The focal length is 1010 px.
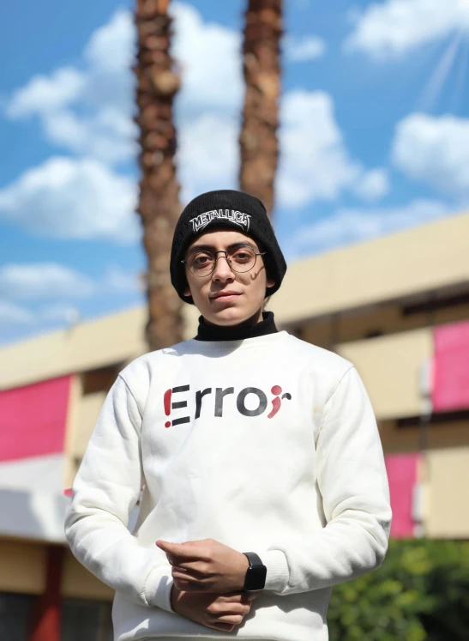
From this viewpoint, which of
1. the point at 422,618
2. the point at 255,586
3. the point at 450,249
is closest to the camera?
the point at 255,586

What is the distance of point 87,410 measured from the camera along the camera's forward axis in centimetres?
2817

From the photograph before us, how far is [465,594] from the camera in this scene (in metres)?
10.3

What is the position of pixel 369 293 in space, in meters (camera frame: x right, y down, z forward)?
(2.67, -0.52, 19.81)

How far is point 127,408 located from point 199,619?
621 mm

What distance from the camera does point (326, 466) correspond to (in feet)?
8.18

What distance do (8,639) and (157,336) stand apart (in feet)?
22.1

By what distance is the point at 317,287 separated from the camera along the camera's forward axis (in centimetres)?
2098

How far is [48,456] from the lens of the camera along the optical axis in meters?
29.0

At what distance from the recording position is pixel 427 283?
1867 cm

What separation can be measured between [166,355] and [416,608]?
8299mm

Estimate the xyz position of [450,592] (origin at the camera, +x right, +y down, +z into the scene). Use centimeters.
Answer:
(223, 280, 1037)

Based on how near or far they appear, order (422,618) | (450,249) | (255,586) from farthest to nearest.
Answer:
(450,249), (422,618), (255,586)

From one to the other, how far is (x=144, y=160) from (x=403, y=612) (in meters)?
5.39

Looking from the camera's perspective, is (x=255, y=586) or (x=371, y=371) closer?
(x=255, y=586)

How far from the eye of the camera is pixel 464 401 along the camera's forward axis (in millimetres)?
18203

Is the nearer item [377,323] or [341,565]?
[341,565]

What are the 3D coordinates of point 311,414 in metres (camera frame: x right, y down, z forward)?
(0.19, 0.24, 2.52)

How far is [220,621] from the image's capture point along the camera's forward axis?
2.27 m

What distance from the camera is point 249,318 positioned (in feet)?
8.80

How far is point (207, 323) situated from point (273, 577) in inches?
29.5

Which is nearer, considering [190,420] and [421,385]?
[190,420]

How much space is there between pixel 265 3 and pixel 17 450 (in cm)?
2196
